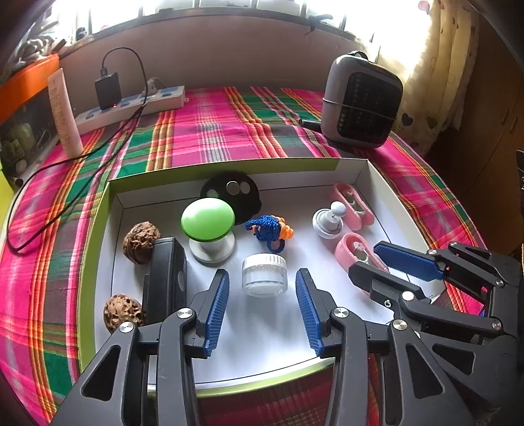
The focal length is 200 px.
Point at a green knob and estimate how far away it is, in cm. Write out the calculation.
Pixel: (208, 219)
Edge pixels: (180, 220), (234, 220)
Size in the image = 234 - 180 = 54 px
Physical size ~ 3.3 cm
Distance = focal length * physical size / size in the image = 200 * 3.3 / 54 = 12.2 cm
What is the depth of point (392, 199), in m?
0.154
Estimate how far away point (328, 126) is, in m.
0.240
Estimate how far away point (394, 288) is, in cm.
9.4
